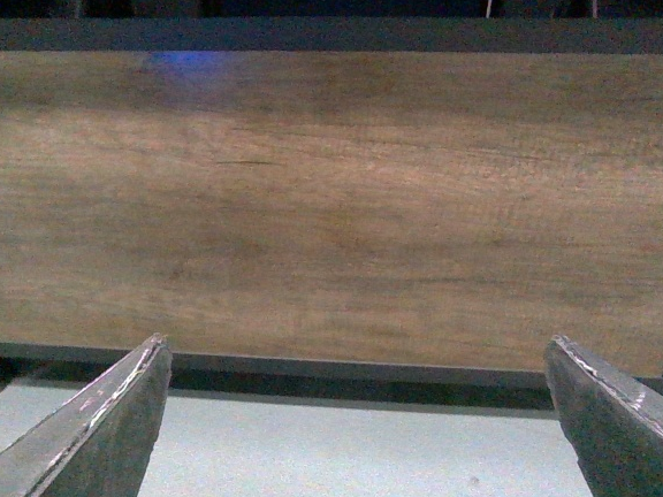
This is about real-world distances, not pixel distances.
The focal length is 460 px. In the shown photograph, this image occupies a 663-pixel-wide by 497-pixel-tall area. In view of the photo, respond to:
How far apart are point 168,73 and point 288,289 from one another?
28.1cm

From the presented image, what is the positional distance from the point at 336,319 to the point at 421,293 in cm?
11.6

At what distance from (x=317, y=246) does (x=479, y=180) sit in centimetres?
19.4

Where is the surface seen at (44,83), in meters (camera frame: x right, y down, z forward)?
(-0.296, -0.170, 0.459)

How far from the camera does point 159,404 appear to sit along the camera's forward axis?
0.09 meters

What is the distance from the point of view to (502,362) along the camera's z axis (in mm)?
624

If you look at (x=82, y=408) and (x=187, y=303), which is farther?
(x=187, y=303)

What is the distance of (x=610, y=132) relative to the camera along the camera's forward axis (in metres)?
0.46

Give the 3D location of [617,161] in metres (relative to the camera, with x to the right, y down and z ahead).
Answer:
(0.291, -0.089, 0.473)

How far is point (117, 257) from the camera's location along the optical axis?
1.845 ft

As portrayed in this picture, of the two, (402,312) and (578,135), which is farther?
(402,312)

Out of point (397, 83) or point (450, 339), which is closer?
point (397, 83)

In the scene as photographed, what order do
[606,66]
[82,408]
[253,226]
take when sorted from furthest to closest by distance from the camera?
[253,226], [606,66], [82,408]

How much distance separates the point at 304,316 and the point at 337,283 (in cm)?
7.4

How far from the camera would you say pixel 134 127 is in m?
0.48

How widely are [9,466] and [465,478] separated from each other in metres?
0.65

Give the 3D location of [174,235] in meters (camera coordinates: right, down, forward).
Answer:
(-0.188, -0.016, 0.543)

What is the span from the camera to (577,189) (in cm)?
49.1

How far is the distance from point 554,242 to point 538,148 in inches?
4.54

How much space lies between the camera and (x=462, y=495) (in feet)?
1.96

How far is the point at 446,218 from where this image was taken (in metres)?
0.52

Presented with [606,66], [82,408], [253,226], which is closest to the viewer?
[82,408]

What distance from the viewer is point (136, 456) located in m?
0.08
